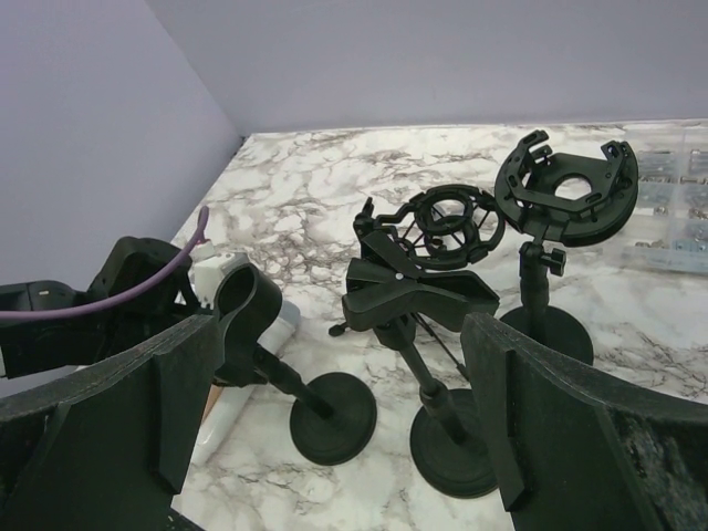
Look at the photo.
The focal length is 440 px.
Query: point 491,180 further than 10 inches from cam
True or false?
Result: True
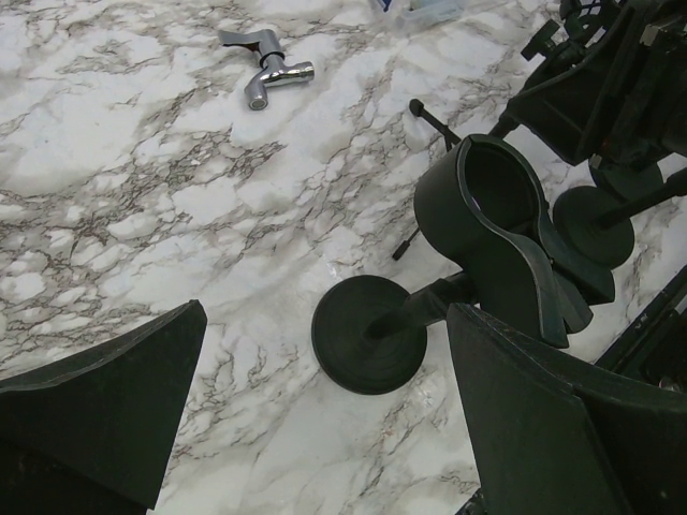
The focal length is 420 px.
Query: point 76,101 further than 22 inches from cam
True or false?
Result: False
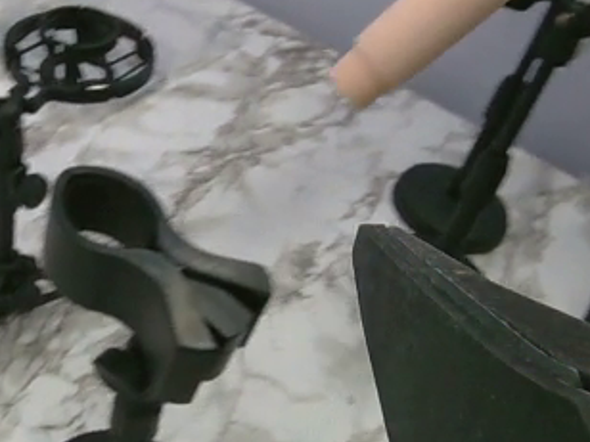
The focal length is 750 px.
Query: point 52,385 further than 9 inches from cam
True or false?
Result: True
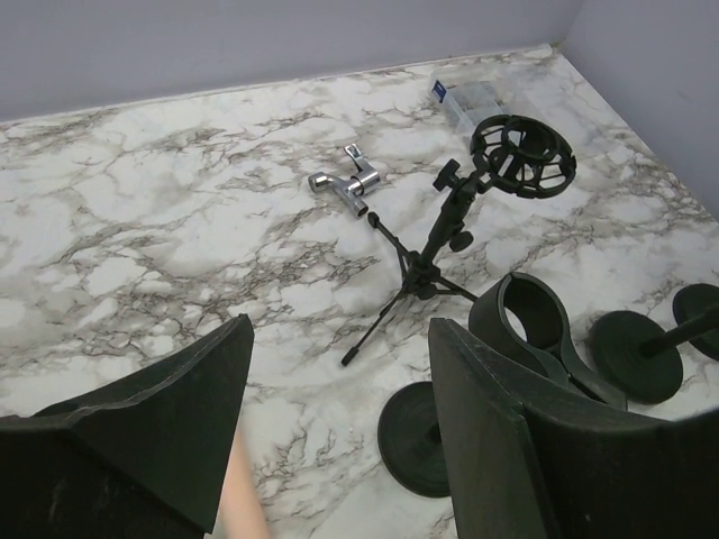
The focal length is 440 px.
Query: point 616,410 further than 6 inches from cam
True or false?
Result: False
